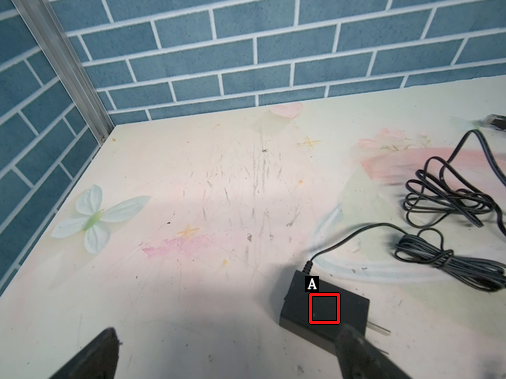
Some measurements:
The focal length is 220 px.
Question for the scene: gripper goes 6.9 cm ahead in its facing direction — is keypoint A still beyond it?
Nope.
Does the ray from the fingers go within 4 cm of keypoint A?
Nope.
